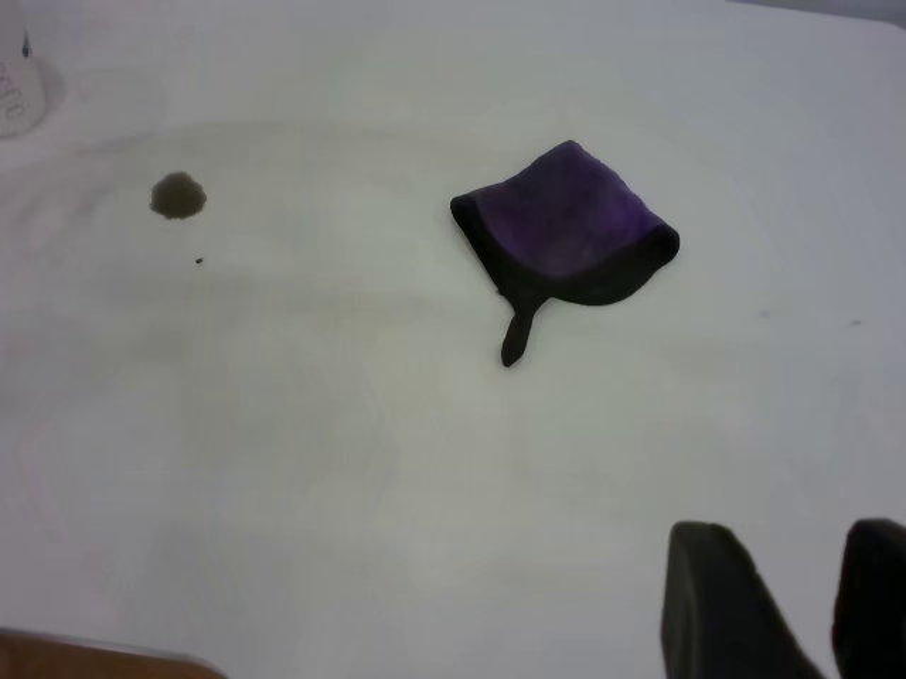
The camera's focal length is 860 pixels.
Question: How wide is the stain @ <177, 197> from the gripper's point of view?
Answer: 3.6 cm

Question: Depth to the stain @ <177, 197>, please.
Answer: 59.4 cm

